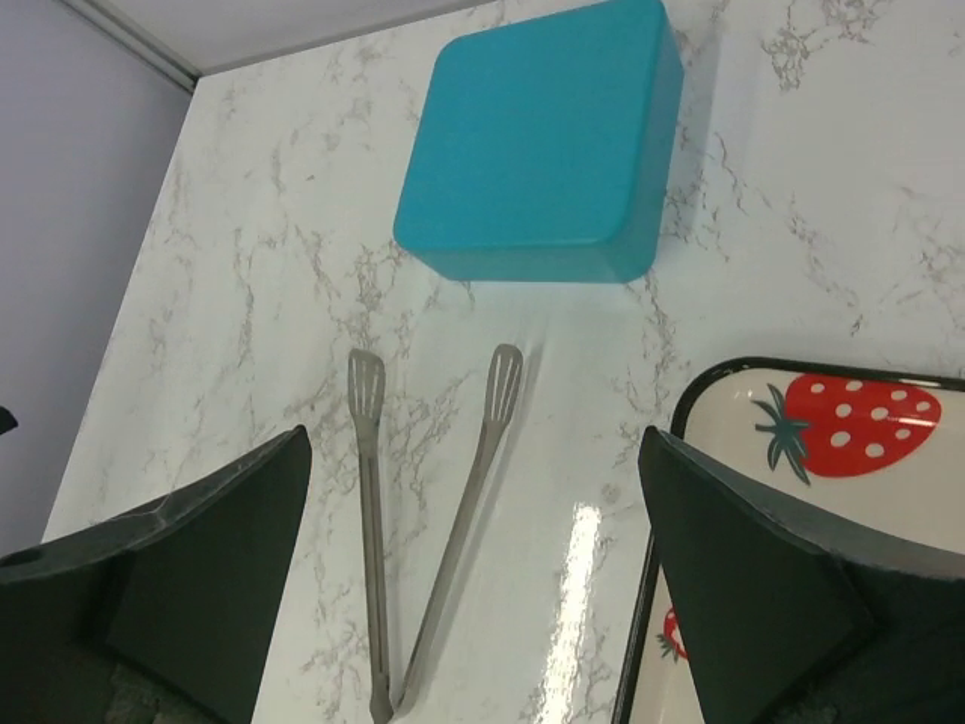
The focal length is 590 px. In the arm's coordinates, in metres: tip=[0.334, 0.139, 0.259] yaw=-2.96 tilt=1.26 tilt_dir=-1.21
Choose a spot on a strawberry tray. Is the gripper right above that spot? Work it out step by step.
Strawberry tray: at (866, 444)
Spot straight below the gripper: (676, 518)
Gap right in the picture ≈ 0.105 m
Gap up in the picture ≈ 0.033 m
Picture right, in the arm's axes = (cos(yaw), sin(yaw)) = (cos(-2.96), sin(-2.96)) = (-0.984, -0.181)
Picture up, in the arm's axes = (-sin(yaw), cos(yaw)) = (0.181, -0.984)
Move = gap right * picture right + gap up * picture up = 0.105 * (-0.984, -0.181) + 0.033 * (0.181, -0.984) = (-0.097, -0.051) m
Goal = tip + move = (0.334, 0.139) + (-0.097, -0.051) = (0.237, 0.088) m
Length of the move = sqrt((-0.097)^2 + (-0.051)^2) = 0.110 m
Lined up (within 0.02 m)? 0.110 >= 0.02, so no
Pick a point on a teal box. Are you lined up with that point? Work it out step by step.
Teal box: at (545, 147)
Spot straight below the gripper: (676, 518)
Gap right in the picture ≈ -0.042 m
Gap up in the picture ≈ 0.236 m
Picture right, in the arm's axes = (cos(yaw), sin(yaw)) = (cos(-2.96), sin(-2.96)) = (-0.984, -0.181)
Picture up, in the arm's axes = (-sin(yaw), cos(yaw)) = (0.181, -0.984)
Move = gap right * picture right + gap up * picture up = -0.042 * (-0.984, -0.181) + 0.236 * (0.181, -0.984) = (0.084, -0.225) m
Goal = tip + move = (0.334, 0.139) + (0.084, -0.225) = (0.418, -0.086) m
Length of the move = sqrt(0.084^2 + (-0.225)^2) = 0.240 m
Lined up (within 0.02 m)? 0.240 >= 0.02, so no
